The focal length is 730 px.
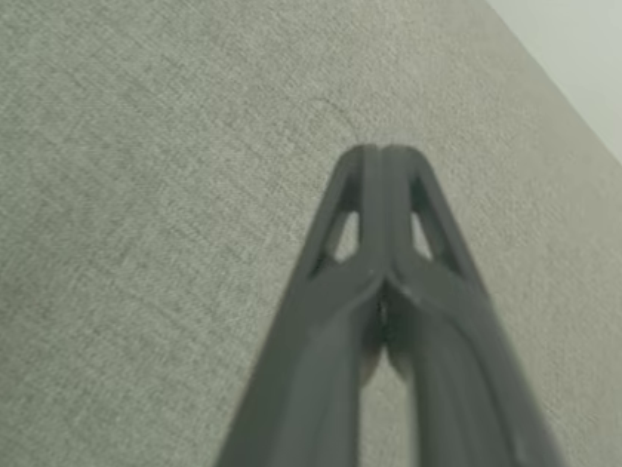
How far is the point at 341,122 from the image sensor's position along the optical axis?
0.245 m

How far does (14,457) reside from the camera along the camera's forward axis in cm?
14.5

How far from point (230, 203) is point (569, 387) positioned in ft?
0.560

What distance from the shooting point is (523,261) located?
300 mm

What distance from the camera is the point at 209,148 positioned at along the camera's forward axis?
200mm

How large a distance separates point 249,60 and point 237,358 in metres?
0.094

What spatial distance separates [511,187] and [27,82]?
8.62 inches

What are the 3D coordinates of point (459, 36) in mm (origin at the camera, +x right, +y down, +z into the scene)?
(77, -102, 357)

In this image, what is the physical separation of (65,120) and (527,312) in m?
0.194

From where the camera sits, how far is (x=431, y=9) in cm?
34.5

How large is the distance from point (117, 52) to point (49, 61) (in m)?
0.020

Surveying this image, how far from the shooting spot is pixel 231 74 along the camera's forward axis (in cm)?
21.6

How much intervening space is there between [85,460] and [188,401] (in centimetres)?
2.7

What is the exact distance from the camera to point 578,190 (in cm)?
38.9

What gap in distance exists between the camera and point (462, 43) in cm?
35.4

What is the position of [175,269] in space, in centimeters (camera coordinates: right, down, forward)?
(-3.3, 0.8, 18.1)

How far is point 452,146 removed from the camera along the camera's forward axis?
295mm

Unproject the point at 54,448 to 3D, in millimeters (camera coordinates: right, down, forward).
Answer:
(-51, 42, 151)
